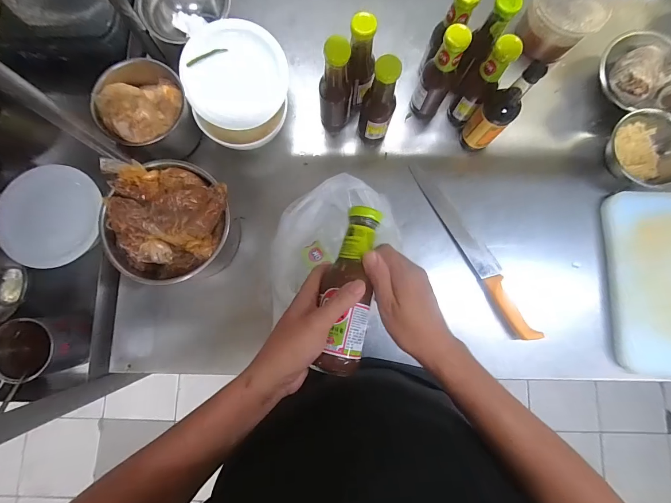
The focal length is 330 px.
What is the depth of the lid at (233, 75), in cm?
59.3
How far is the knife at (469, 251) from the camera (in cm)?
62.9
